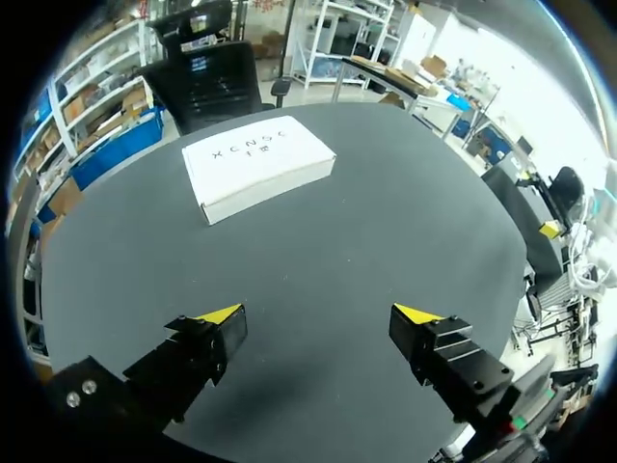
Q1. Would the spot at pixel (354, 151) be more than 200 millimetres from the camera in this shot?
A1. yes

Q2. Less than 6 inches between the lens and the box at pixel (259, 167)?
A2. no

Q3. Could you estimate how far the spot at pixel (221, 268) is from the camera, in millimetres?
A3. About 214 millimetres.

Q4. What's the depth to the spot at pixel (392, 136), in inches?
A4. About 17.4 inches.

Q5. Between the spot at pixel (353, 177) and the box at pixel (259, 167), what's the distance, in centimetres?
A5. That's roughly 15.7 centimetres.

